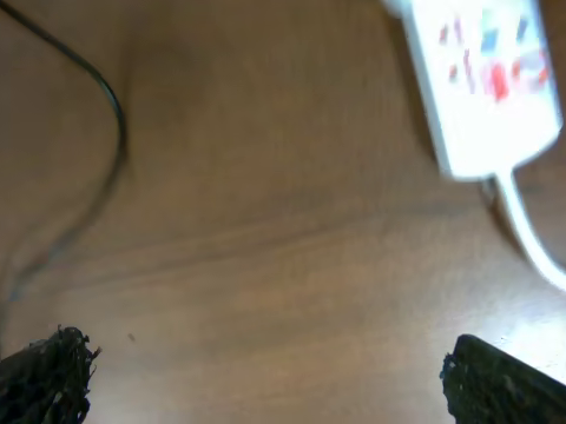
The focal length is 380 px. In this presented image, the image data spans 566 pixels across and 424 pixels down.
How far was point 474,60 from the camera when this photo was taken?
8.45 inches

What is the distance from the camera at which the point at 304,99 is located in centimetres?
25.3

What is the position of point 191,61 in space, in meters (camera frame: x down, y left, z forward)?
(-0.102, 0.062, 0.257)

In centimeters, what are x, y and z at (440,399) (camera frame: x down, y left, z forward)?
(13.1, -11.0, 26.9)

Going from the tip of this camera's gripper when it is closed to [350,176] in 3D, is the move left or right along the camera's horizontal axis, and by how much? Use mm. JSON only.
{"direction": "right", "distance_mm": 48}

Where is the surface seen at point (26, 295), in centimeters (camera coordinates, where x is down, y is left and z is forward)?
(6.5, 20.0, 29.0)

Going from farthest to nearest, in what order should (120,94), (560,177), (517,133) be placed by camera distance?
(120,94)
(560,177)
(517,133)

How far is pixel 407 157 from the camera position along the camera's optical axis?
0.251 metres

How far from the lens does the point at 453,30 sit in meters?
0.214

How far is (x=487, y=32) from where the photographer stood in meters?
0.212

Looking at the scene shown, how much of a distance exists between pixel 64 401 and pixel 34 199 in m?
0.245

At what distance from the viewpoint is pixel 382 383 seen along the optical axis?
0.271 m

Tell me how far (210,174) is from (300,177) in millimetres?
62

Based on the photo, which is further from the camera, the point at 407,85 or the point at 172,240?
the point at 172,240

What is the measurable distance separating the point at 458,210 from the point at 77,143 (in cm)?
26.8

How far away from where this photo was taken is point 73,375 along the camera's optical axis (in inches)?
3.45

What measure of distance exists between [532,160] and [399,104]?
9.0 cm

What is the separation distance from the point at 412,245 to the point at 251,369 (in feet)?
0.474

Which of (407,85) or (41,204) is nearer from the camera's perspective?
(407,85)

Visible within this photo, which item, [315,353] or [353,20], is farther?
[315,353]

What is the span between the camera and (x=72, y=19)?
26.2 cm

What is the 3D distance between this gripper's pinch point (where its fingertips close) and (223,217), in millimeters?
179

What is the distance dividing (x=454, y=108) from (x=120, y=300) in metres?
0.260

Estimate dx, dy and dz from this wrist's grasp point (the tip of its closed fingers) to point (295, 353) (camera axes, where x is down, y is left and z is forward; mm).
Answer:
(67, -12, 180)

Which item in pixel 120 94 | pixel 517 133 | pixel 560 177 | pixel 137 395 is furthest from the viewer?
pixel 137 395

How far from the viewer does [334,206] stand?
10.20 inches

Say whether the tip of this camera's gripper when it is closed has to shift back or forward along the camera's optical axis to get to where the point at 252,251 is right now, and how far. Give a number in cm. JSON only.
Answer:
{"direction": "forward", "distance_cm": 17.3}
